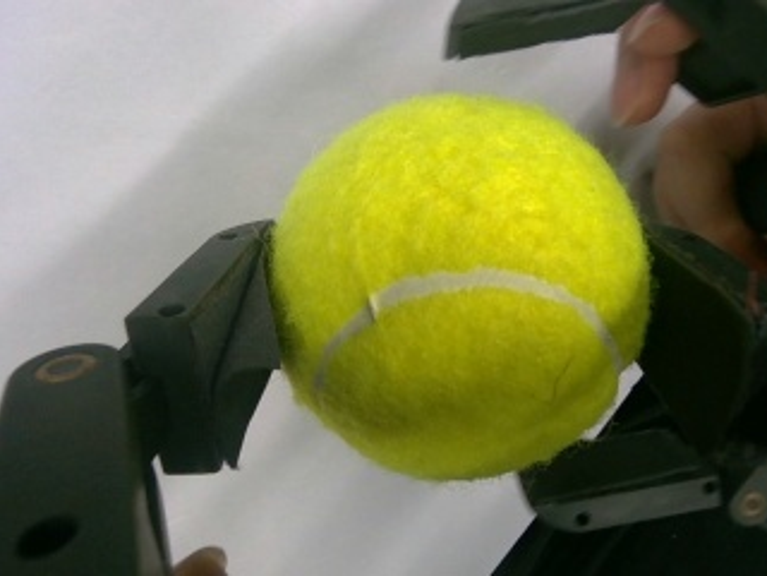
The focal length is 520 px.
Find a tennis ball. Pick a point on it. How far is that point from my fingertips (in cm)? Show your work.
Where the fingertips would meet: pixel (452, 265), depth ~ 10.8 cm
Tennis ball: pixel (459, 258), depth ~ 6.9 cm
Forward = object depth - fingertip depth = 6.9 - 10.8 = -3.9 cm
Right of the fingertips ~ -0.1 cm
Down from the fingertips ~ 0.1 cm
Straight-line distance = sqrt(forward**2 + right**2 + down**2) = sqrt((-3.9)**2 + (-0.1)**2 + 0.1**2) = 3.9 cm
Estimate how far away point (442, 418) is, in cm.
7.5
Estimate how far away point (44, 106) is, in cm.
14.5
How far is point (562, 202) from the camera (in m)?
0.074
